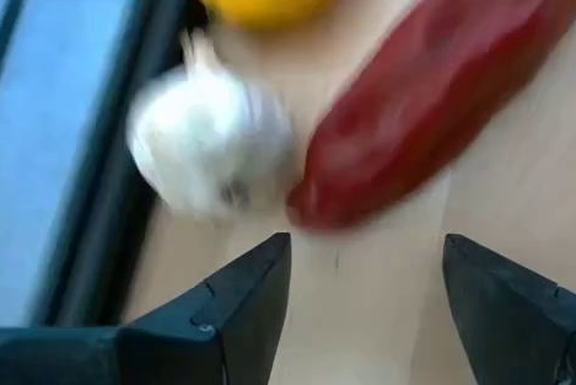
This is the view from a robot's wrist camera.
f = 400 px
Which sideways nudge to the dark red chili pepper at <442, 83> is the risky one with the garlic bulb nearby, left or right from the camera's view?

Left.

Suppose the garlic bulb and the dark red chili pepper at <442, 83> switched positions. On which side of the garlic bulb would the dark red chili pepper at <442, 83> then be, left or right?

Left.

